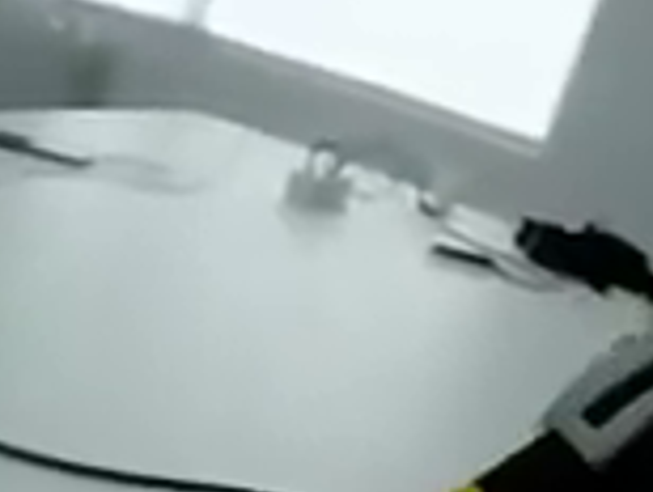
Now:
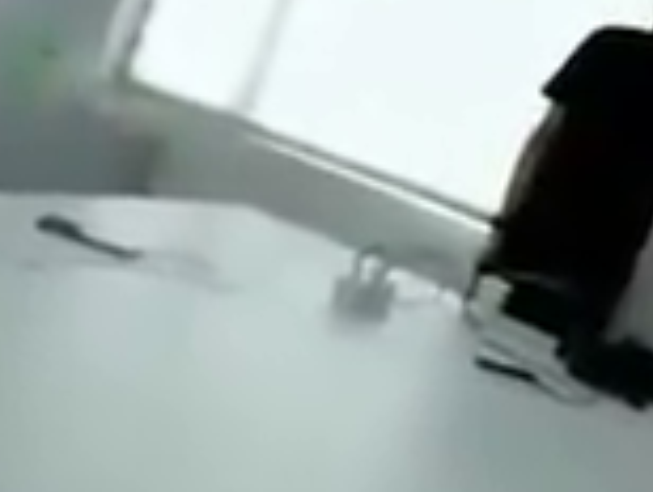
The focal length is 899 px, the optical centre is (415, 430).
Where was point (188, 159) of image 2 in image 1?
[137, 70]
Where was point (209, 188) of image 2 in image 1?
[160, 97]
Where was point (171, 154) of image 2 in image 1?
[120, 67]
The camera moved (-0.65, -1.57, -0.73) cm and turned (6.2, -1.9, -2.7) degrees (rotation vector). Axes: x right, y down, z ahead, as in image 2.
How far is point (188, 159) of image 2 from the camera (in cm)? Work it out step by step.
In image 1: (137, 70)
Lens distortion: too large to triangulate
Depth ~ 280.3 cm
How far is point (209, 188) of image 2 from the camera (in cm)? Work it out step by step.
In image 1: (160, 97)
Lens distortion: too large to triangulate
Depth ~ 279.3 cm
